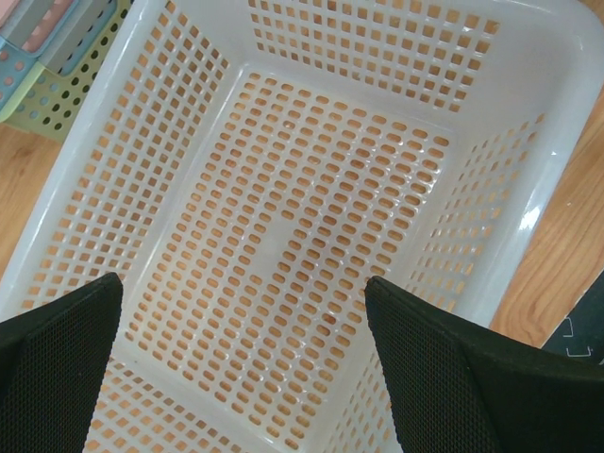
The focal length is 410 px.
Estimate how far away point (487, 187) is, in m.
0.23
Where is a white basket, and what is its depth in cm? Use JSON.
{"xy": [318, 143], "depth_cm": 32.7}
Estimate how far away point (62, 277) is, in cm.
29.0
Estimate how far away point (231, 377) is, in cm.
32.5
